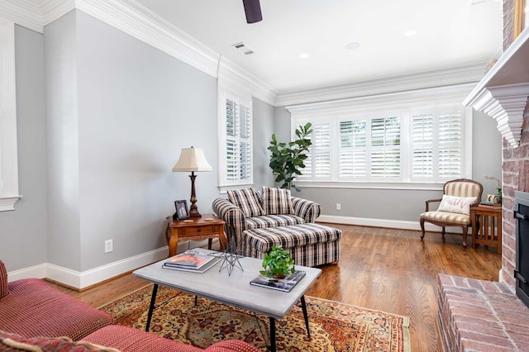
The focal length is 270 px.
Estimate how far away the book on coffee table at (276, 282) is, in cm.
157.7
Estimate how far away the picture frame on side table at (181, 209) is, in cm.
306.4
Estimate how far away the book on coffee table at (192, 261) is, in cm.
192.7
